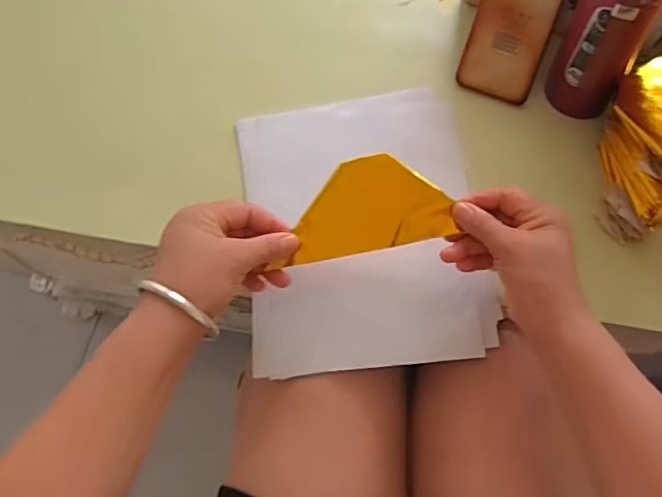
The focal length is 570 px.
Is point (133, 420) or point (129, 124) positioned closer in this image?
point (133, 420)

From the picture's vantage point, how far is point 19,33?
0.623m

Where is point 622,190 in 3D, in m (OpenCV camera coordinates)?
(0.256, -0.051, 0.469)

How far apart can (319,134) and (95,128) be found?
0.235 meters

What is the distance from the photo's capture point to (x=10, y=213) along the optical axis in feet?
1.888

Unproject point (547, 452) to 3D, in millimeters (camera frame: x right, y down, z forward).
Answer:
(168, 154, 438)

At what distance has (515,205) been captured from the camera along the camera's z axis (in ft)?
1.405

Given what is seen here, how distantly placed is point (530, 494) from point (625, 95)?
34.0 centimetres

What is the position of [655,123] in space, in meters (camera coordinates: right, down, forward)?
(0.271, -0.104, 0.437)

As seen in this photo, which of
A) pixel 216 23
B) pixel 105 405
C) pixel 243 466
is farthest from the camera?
pixel 216 23

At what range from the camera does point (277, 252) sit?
45.9 centimetres

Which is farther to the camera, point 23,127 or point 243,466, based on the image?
point 23,127

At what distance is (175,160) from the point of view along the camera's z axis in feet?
2.068

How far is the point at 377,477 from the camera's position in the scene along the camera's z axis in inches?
19.18

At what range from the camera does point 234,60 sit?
0.646 meters

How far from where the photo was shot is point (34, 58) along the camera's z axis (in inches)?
24.37

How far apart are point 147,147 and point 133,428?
322mm

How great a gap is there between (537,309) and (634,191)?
15.8cm

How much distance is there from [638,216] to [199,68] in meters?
0.477

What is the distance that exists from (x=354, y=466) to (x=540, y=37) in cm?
41.6

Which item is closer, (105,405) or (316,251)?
(105,405)

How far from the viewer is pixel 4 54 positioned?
2.018 feet

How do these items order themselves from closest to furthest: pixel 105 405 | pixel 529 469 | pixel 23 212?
pixel 105 405 → pixel 529 469 → pixel 23 212
